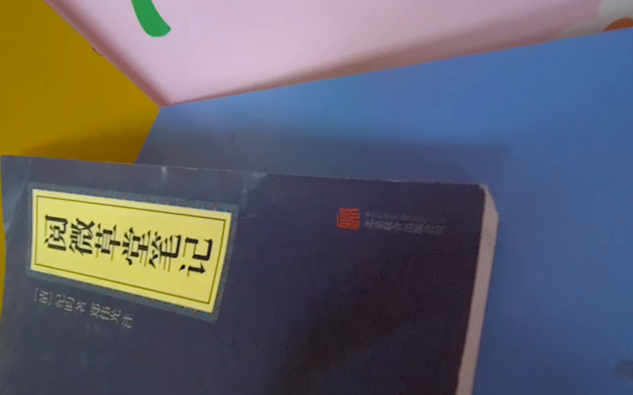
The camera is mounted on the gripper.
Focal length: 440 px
(1) Find the depth of point (217, 196). A rough figure will do. Write numbers in words.
Solution: Fourteen centimetres
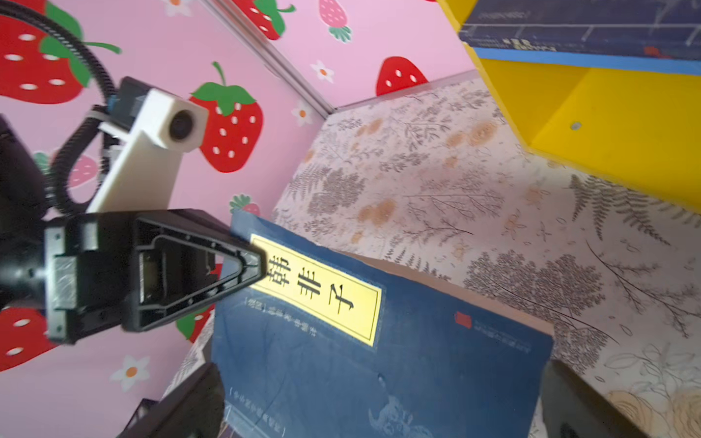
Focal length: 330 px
(2) Find the depth of point (294, 118). A rough figure will do. Write numbers in words.
Solution: Eighty-six centimetres
